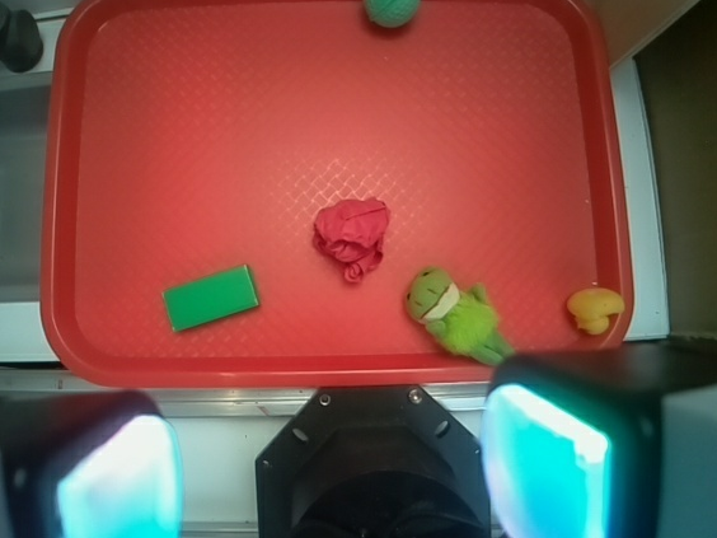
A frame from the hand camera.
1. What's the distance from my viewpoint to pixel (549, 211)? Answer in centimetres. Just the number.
30.0
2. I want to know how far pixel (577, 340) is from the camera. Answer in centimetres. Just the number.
29.0
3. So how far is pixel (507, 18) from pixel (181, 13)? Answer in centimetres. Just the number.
24.6
